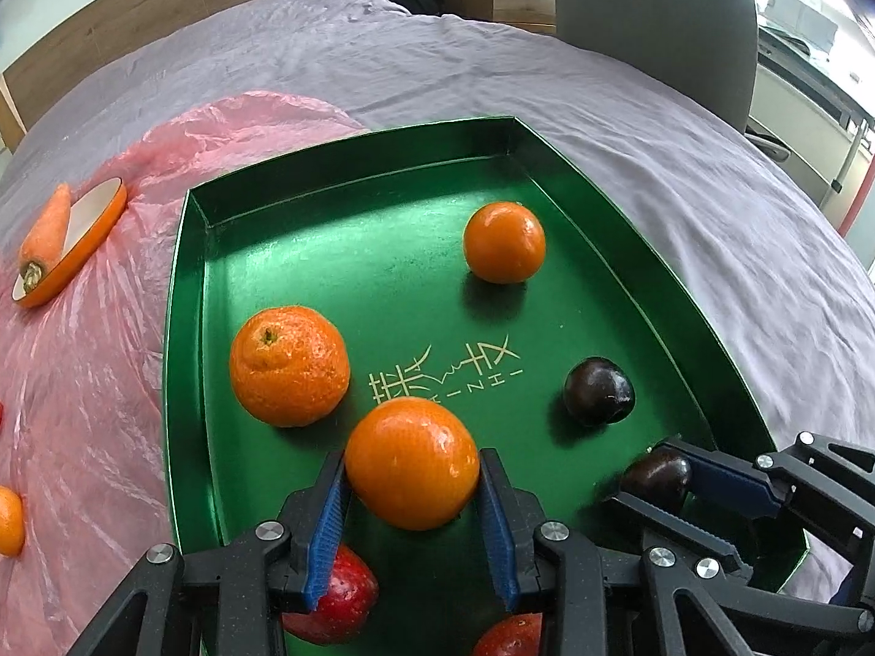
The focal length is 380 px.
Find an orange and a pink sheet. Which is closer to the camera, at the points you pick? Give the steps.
Orange: pixel (410, 463), depth ~ 9.9 cm
Pink sheet: pixel (101, 328), depth ~ 17.4 cm
Depths: 9.9 < 17.4
Closer to the camera: orange
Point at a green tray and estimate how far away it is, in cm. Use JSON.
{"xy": [346, 150], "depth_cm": 20.2}
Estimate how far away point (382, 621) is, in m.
0.11
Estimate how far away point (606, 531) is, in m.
0.12
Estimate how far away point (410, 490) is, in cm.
9.8
